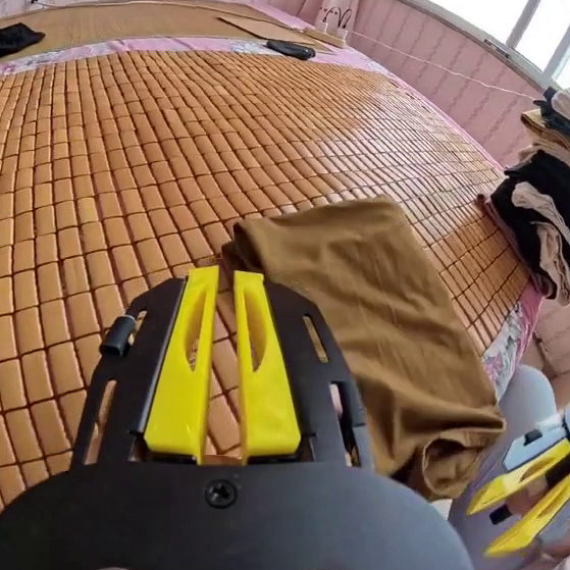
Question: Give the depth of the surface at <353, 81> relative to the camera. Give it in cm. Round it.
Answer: 81

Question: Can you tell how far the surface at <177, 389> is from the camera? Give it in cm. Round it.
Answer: 7

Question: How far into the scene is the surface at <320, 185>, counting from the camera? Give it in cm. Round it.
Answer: 42

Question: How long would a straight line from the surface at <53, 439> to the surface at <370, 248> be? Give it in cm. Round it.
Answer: 36

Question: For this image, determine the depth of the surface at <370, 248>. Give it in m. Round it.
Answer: 0.33

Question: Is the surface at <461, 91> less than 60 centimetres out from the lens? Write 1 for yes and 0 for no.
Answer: 0

